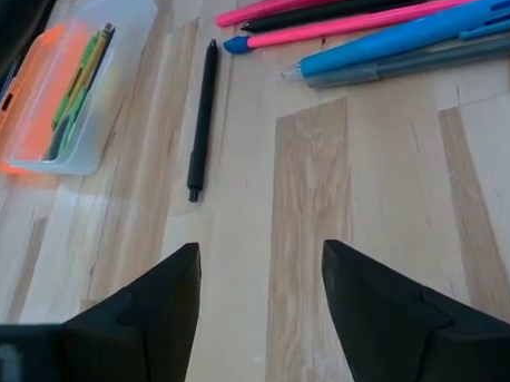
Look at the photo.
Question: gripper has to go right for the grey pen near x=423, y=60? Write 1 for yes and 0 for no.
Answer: 1

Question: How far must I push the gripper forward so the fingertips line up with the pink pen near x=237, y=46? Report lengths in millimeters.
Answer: 197mm

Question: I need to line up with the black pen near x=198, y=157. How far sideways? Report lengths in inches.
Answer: Left by 1.3in

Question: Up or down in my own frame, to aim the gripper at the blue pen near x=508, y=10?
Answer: Up

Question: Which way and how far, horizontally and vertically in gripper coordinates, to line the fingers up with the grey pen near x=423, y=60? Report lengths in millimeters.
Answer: Right by 87mm, then up by 58mm

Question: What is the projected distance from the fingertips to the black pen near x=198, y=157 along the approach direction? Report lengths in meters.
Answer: 0.153m

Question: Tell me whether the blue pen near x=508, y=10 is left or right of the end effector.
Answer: Right

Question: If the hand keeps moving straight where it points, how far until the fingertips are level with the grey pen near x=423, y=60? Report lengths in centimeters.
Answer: 9.8cm

